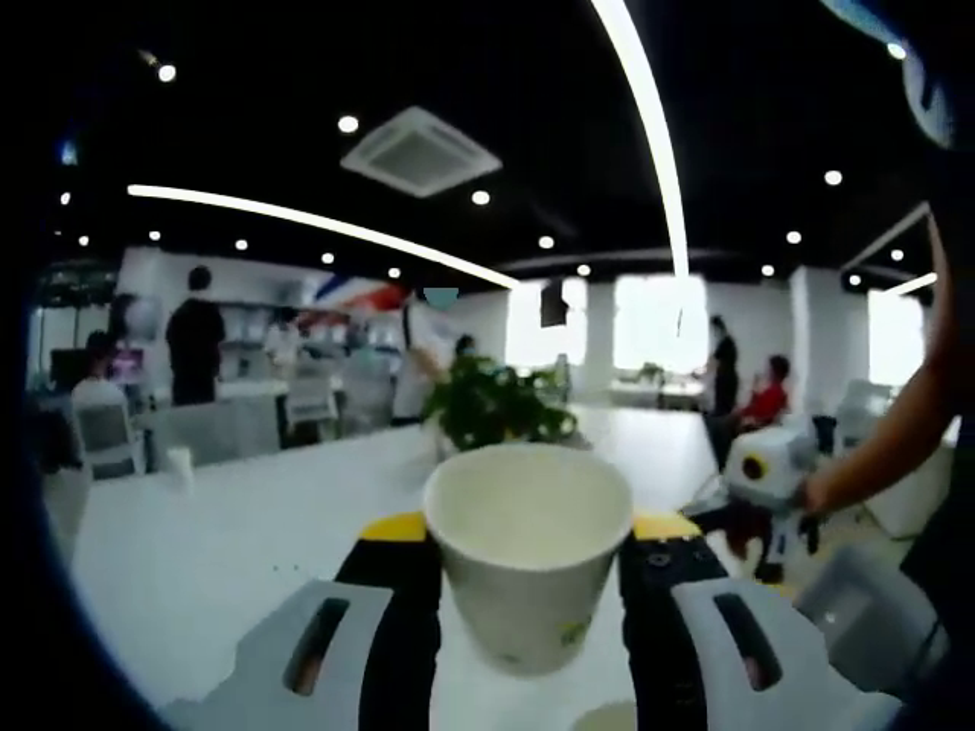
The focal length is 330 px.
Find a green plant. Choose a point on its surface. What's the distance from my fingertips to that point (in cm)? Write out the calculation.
Where the fingertips would meet: at (513, 499), depth ~ 12.4 cm
Green plant: at (491, 399), depth ~ 71.7 cm
Ahead = object depth - fingertip depth = 71.7 - 12.4 = 59.3 cm
Right of the fingertips ~ -6.1 cm
Down from the fingertips ~ 0.6 cm
Total distance = sqrt(ahead**2 + right**2 + down**2) = sqrt(59.3**2 + (-6.1)**2 + 0.6**2) = 59.6 cm
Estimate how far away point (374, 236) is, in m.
3.427
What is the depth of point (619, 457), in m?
0.979
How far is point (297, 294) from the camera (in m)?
4.061
